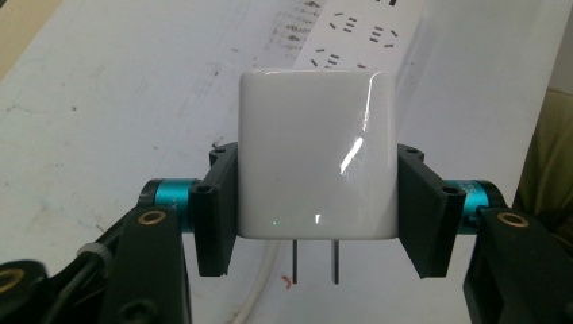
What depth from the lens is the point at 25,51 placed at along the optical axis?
31.7 centimetres

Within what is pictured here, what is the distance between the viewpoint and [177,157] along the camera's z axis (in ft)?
0.904

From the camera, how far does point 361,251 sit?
0.245 metres

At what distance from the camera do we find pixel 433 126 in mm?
268

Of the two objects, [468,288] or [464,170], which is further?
[464,170]

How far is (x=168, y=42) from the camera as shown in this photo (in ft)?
1.010

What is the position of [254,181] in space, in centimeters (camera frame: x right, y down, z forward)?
(-1.0, 0.6, 8.8)

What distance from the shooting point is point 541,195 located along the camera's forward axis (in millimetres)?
386

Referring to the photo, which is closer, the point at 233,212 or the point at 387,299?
the point at 233,212

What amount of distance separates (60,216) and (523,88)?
44.7 centimetres

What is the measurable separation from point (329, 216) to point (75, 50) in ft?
1.171

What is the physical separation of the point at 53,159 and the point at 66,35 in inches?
5.58

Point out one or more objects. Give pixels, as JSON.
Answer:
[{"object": "charger", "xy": [315, 162]}]

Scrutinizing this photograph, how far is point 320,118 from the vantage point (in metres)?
0.086

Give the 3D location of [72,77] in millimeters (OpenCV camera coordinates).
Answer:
(-225, -89, 305)

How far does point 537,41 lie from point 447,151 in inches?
5.83

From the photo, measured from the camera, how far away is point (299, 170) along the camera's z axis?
0.086m

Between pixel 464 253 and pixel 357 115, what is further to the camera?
pixel 464 253
